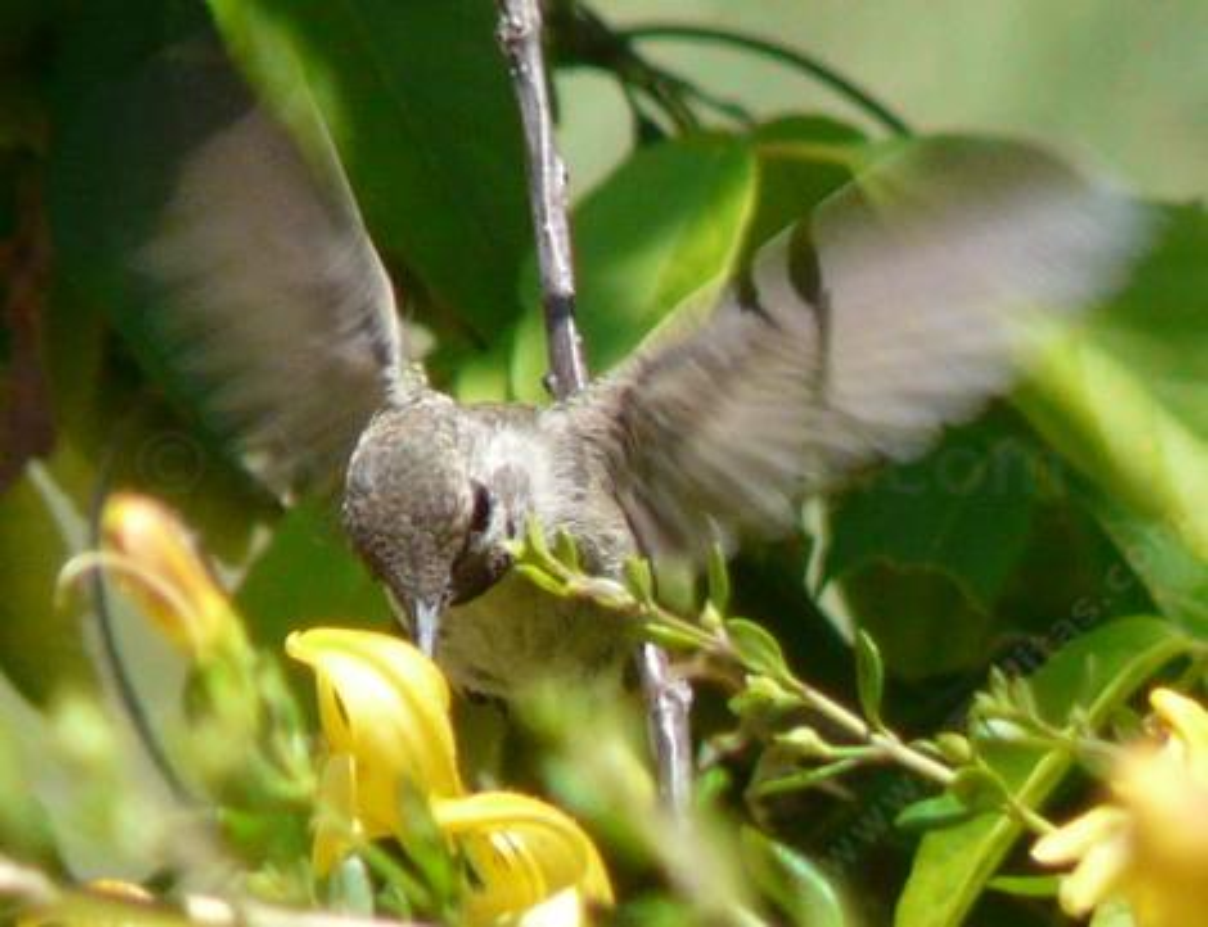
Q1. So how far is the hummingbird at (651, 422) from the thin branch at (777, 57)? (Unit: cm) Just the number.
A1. 8.2

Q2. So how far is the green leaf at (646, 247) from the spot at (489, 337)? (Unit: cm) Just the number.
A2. 2.0

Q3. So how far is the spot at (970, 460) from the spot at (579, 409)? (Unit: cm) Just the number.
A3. 3.5

